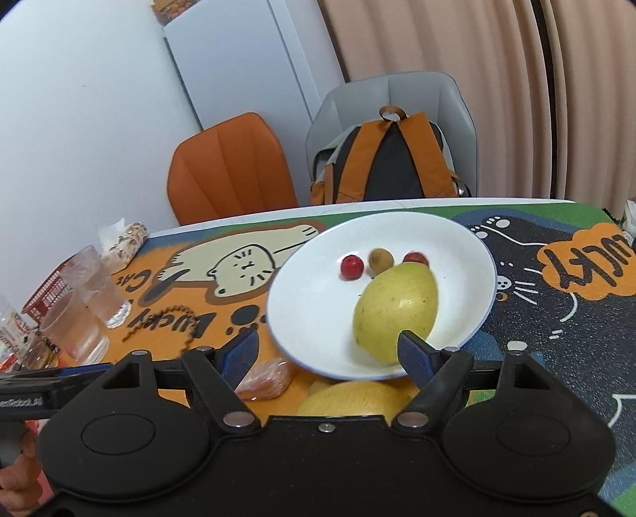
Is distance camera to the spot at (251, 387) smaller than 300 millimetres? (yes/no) yes
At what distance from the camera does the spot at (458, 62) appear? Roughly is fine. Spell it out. one thousand millimetres
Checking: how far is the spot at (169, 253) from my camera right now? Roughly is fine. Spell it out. five hundred thirty-eight millimetres
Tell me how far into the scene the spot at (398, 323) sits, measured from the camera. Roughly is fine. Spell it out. one hundred eighty-one millimetres
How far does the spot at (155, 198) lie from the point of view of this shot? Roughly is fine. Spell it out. nine hundred forty-seven millimetres
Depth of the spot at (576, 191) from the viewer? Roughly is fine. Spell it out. one thousand one hundred thirteen millimetres
